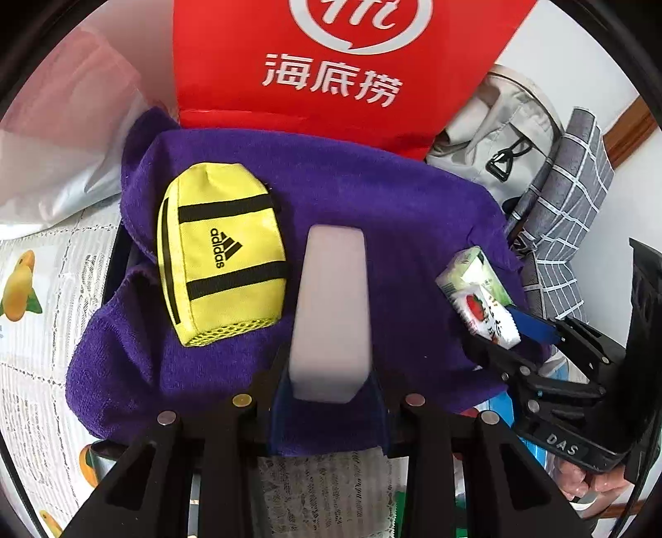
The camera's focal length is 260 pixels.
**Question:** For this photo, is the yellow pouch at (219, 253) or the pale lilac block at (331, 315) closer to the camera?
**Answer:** The pale lilac block

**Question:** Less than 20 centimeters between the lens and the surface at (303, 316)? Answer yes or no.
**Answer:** Yes

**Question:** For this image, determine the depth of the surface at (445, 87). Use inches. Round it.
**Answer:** 5 inches

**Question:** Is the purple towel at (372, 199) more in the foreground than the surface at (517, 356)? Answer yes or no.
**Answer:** No

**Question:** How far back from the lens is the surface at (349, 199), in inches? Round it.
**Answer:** 8 inches

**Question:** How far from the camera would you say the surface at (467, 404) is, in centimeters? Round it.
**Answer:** 14 centimeters

